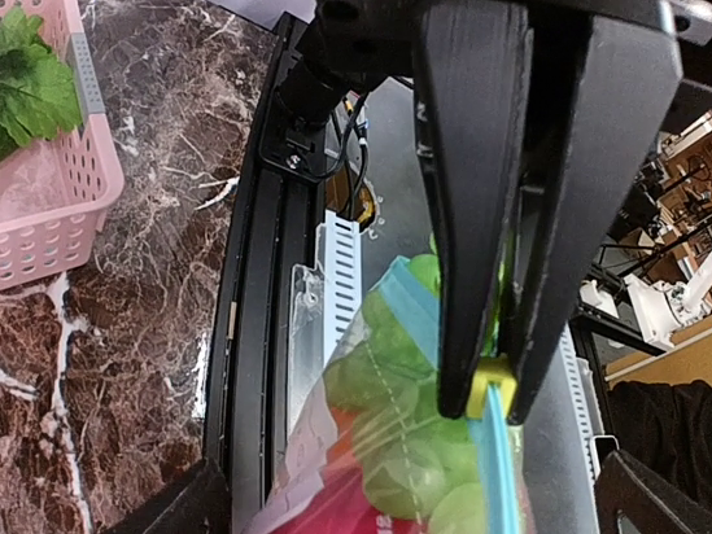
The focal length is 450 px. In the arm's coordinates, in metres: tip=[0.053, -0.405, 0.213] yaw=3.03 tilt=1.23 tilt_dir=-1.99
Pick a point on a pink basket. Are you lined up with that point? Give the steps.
Pink basket: pixel (61, 184)
Going straight down, the gripper lands at: (414, 486)
Gap right in the image ≈ -0.154 m
Gap up in the image ≈ 0.178 m
Image right, in the arm's axes = (cos(yaw), sin(yaw)) = (cos(3.03), sin(3.03)) = (-0.994, 0.111)
Image up, in the arm's axes = (-sin(yaw), cos(yaw)) = (-0.111, -0.994)
Move = gap right * image right + gap up * image up = -0.154 * (-0.994, 0.111) + 0.178 * (-0.111, -0.994) = (0.133, -0.194) m
Target = tip + move = (0.053, -0.405) + (0.133, -0.194) = (0.186, -0.599) m
Length of the move = sqrt(0.133^2 + (-0.194)^2) = 0.235 m
Lined up (within 0.02 m)? 0.235 >= 0.02, so no
